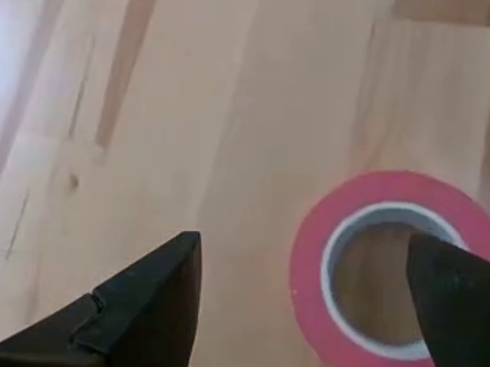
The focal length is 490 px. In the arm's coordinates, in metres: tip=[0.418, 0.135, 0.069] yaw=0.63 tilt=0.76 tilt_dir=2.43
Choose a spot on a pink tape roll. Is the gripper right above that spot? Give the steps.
Pink tape roll: at (387, 197)
Where the gripper would land: (324, 289)
Offset right in the image ≈ 0.020 m
Offset up in the image ≈ 0.026 m
Image right, in the arm's axes = (cos(yaw), sin(yaw)) = (cos(0.63), sin(0.63)) = (0.808, 0.589)
Image up, in the arm's axes = (-sin(yaw), cos(yaw)) = (-0.589, 0.808)
Move = offset right × image right + offset up × image up = 0.020 × (0.808, 0.589) + 0.026 × (-0.589, 0.808) = (0.001, 0.033) m
Goal = tip + move = (0.418, 0.135) + (0.001, 0.033) = (0.419, 0.168) m
Distance to move = √(0.001² + 0.033²) = 0.033 m
Lined up (within 0.02 m)? 0.033 ≥ 0.02, so no
